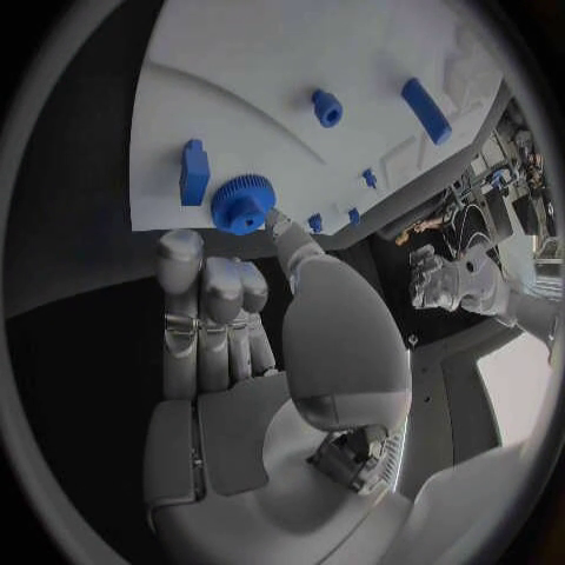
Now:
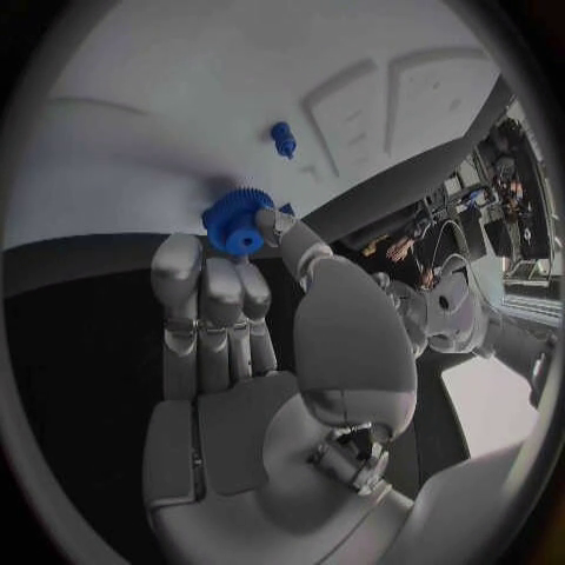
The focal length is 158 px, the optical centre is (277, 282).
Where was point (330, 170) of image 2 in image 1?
[384, 184]
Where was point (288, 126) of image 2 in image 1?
[372, 168]
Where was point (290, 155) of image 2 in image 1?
[374, 186]
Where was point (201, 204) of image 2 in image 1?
[314, 210]
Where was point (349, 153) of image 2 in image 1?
[396, 175]
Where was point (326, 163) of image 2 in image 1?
[383, 181]
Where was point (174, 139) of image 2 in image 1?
[325, 175]
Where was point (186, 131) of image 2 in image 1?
[332, 172]
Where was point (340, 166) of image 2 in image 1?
[390, 182]
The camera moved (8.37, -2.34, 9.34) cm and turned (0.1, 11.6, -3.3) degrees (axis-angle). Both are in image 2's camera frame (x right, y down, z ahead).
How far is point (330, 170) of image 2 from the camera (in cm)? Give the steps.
In image 1: (384, 184)
Lens distortion: too large to triangulate
Estimated depth ≈ 15.3 cm
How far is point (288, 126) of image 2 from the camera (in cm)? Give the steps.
In image 1: (372, 168)
Lens distortion: too large to triangulate
Estimated depth ≈ 8.9 cm
